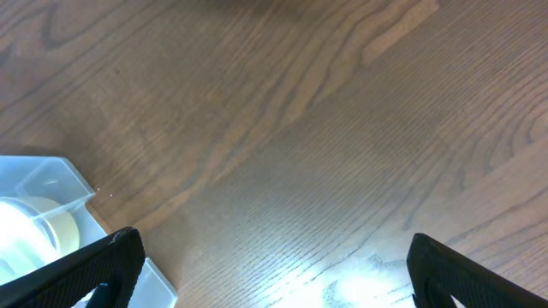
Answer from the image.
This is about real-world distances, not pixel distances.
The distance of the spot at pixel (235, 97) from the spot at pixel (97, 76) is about 17.0 centimetres.
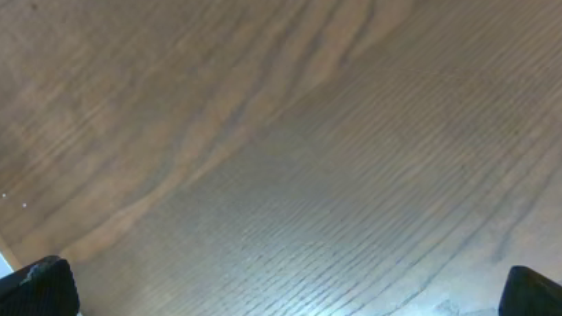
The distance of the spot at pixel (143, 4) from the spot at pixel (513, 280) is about 30.1 centimetres.
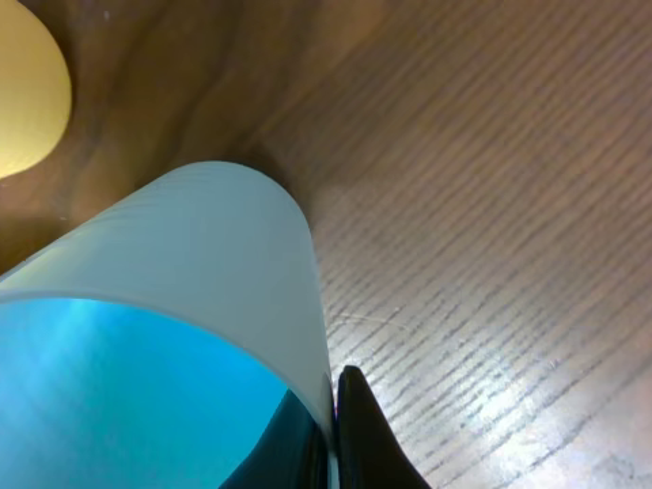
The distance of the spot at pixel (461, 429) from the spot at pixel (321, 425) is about 12.1 centimetres.
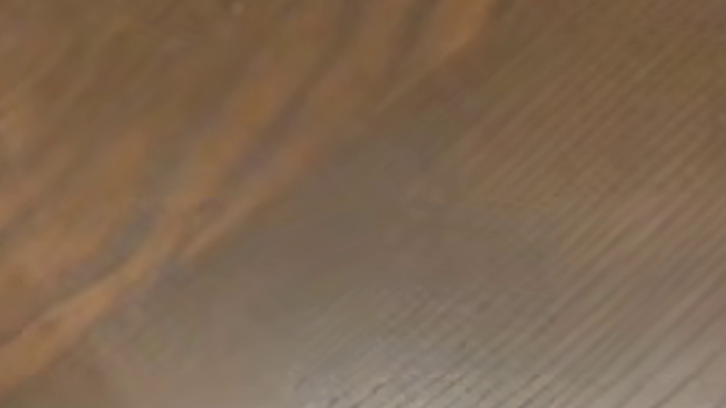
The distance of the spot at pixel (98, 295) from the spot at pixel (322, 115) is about 10.8 centimetres.
